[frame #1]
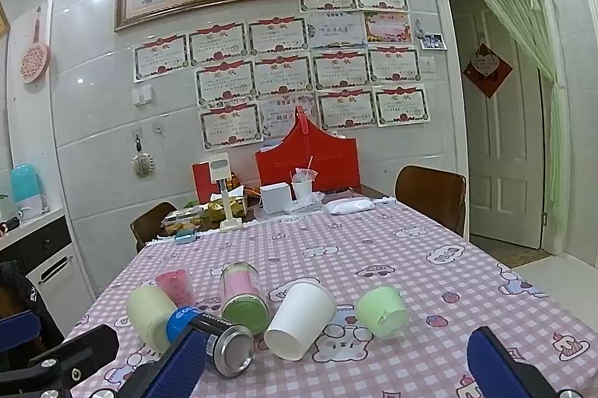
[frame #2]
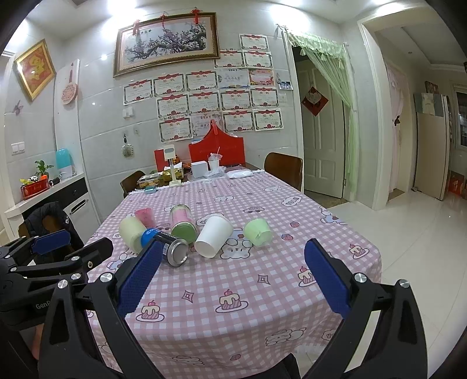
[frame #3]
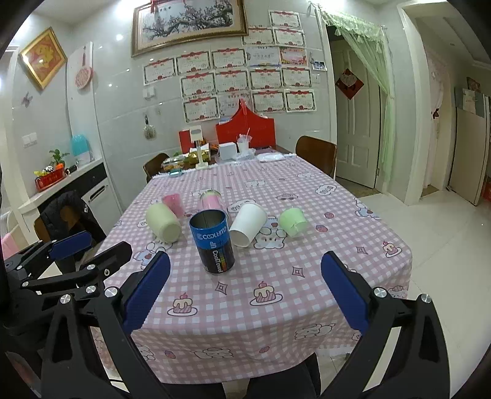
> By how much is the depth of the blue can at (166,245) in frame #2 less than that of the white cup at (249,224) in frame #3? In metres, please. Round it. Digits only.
0.06
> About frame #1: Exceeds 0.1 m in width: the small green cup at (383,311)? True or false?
false
